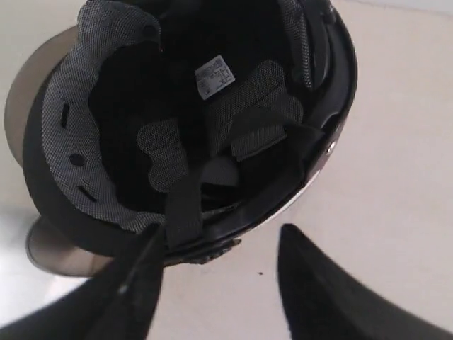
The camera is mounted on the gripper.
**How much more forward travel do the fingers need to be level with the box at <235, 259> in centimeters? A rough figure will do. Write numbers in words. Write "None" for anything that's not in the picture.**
None

**Locate the helmet with one point. Write "None" for anything that's not in the picture.**
<191, 120>

